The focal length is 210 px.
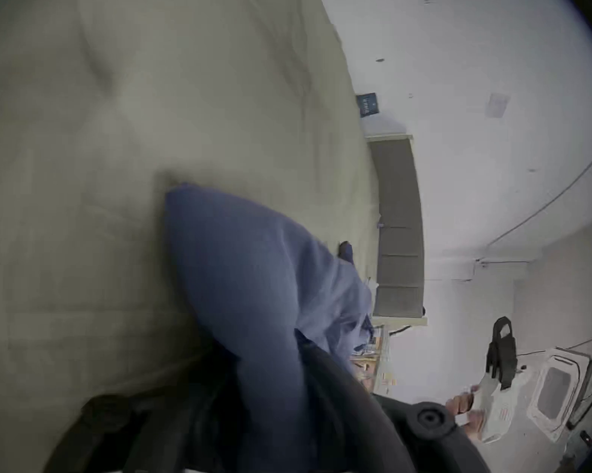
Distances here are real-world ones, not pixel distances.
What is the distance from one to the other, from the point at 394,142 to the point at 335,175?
1301mm

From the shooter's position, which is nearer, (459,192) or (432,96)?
(432,96)

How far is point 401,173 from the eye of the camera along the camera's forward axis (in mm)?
1195

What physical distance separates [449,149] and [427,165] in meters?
0.269

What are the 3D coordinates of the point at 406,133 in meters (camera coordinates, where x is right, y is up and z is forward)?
(0.801, 0.729, 1.290)

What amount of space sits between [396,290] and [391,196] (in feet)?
1.756

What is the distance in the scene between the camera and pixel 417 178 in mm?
1163

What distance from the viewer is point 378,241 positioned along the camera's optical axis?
1128 mm

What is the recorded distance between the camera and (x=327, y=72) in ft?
0.815

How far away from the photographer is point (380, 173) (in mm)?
1238

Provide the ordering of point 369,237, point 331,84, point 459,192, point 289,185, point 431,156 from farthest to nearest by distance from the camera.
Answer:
point 459,192 > point 431,156 > point 369,237 > point 331,84 > point 289,185

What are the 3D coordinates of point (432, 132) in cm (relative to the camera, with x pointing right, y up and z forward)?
(98.3, 73.7, 121.9)

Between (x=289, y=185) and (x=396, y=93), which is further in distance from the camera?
(x=396, y=93)

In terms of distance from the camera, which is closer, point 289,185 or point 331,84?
point 289,185

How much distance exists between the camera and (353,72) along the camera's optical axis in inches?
35.10

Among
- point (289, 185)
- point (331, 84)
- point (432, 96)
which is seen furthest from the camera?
point (432, 96)

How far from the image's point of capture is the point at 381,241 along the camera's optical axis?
3.690 feet

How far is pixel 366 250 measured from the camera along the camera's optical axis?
2.386 feet

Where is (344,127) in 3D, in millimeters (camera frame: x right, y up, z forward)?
(94, 201, 358)

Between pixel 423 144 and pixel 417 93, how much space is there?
503 millimetres

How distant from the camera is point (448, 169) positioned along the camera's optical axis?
5.177ft

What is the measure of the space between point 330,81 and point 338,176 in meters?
0.151

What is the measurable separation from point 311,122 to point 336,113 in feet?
0.487
